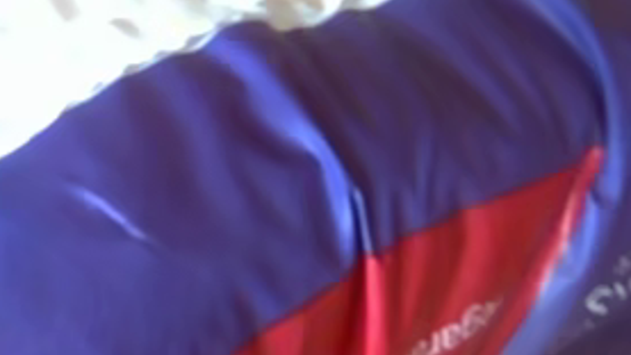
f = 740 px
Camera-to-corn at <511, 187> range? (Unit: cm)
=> I can't spot any corn.
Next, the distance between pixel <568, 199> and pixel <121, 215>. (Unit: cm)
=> Just about 4.0 centimetres.
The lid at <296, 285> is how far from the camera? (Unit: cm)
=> I can't tell, because I don't see any lid.
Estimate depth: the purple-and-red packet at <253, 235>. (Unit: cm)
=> Close to 5.5 centimetres.
